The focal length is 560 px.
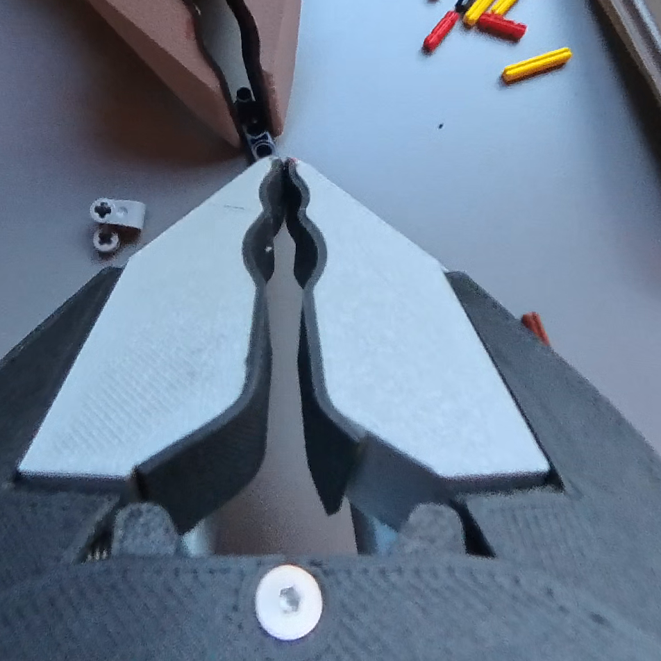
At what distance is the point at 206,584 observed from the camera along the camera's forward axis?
0.056 meters

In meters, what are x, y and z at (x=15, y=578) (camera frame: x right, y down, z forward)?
(-0.031, 0.023, 0.059)

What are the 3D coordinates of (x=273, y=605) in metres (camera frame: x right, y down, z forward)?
(-0.006, 0.024, 0.057)

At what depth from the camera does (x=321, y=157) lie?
0.563ft

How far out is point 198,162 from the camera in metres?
0.168

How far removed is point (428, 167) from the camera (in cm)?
17.4

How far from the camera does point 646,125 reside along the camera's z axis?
180mm

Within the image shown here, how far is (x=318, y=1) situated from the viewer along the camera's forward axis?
0.175m

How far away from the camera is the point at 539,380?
0.268ft

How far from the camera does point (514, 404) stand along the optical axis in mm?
79

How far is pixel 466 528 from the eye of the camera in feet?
0.219
